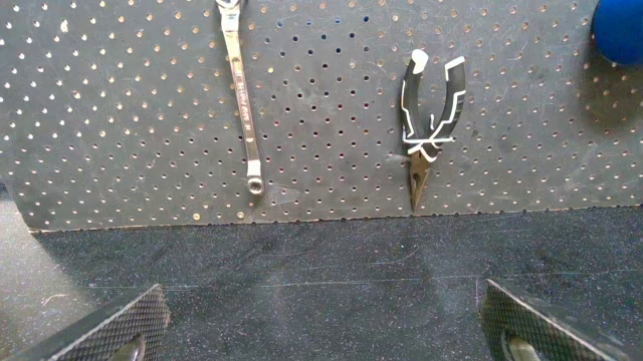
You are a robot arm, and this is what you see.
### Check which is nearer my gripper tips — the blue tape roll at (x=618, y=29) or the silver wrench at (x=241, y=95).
Pretty sure it's the silver wrench.

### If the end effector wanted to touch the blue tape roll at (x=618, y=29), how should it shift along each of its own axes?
Shift 24.5 cm to the right, 6.7 cm up and 25.4 cm forward.

